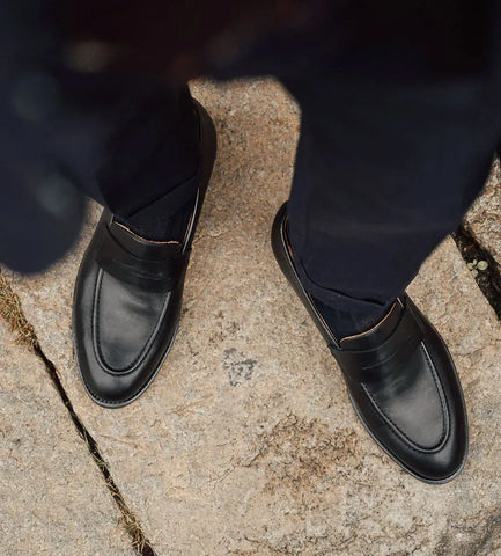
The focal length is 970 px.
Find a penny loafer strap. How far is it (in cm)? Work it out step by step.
Pixel: (139, 265)
Endpoints: (96, 251), (178, 278)
Apparent span = sqrt((178 - 96)^2 + (278 - 251)^2) = 86 px
True span ≈ 7.8 cm
Depth = focal length * true span / apparent span = 970 * 7.8 / 86 = 88.0 cm
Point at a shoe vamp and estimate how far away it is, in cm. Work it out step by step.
Pixel: (413, 401)
Endpoints: (406, 360), (427, 448)
Apparent span = sqrt((427 - 406)^2 + (448 - 360)^2) = 90 px
True span ≈ 8.2 cm
Depth = focal length * true span / apparent span = 970 * 8.2 / 90 = 88.4 cm
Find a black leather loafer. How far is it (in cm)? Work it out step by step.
Pixel: (133, 298)
Endpoints: (94, 400), (203, 108)
Apparent span = sqrt((203 - 94)^2 + (400 - 108)^2) = 312 px
True span ≈ 28.8 cm
Depth = focal length * true span / apparent span = 970 * 28.8 / 312 = 89.5 cm
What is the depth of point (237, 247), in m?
0.947
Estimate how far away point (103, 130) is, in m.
0.669
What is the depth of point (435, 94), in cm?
58.8
